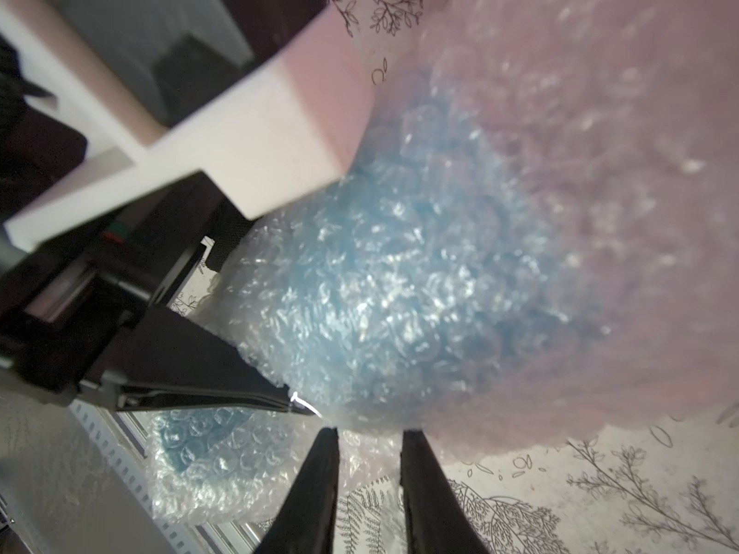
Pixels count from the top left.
Distance and direction, both horizontal and vertical, from the gripper's aim to the bowl at <408, 287>? Answer in inches. Count right and up as positive.
+0.3, +2.3
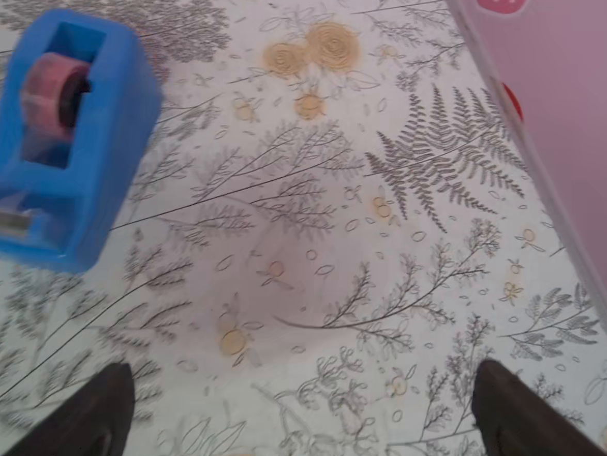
Distance and direction, both horizontal and vertical, from the gripper's aim to the blue tape dispenser at <68, 141>? Answer in inches. Count right and up as positive.
-4.6, +1.2
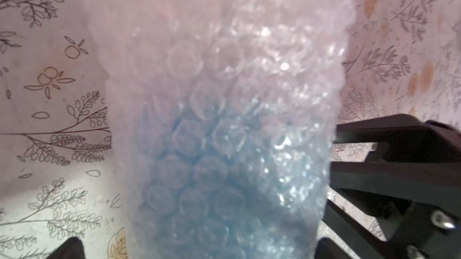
Distance and direction, both horizontal and vertical, from the gripper's aim to the bubble wrap at <220, 30>? Answer in inches. Count right and up as positive.
+0.2, +3.0
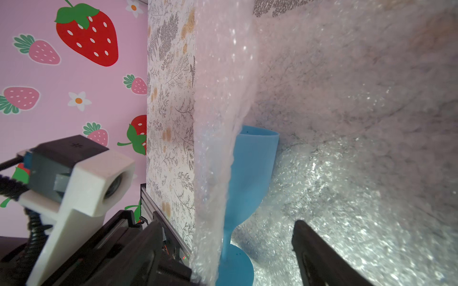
Distance and direction, both horizontal and vertical, from the gripper's aim to the bubble wrap at <347, 173>? Answer in inches. Use signs: + is right and up.
+4.0, +0.2
